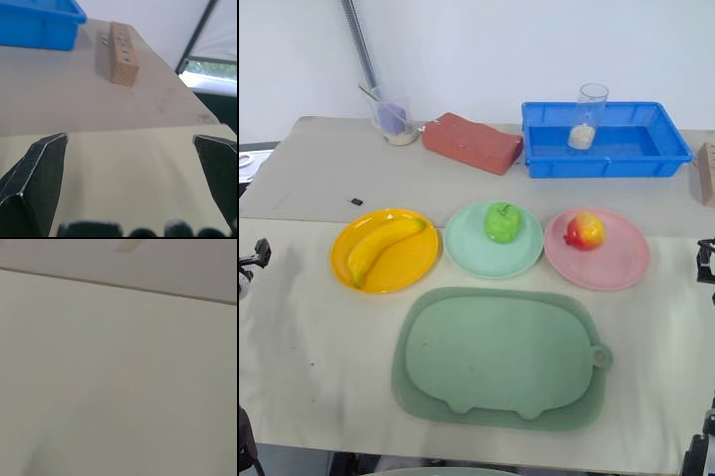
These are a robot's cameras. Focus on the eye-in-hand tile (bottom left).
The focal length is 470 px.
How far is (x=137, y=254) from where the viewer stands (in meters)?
0.243

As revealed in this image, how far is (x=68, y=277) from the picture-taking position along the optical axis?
232 mm

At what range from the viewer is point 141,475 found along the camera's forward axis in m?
0.139

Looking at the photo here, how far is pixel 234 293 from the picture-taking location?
0.701 feet

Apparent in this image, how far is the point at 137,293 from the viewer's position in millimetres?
218

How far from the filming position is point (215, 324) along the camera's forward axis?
198mm

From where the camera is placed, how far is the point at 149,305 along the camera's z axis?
211mm

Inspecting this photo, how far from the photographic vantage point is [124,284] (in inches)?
8.82
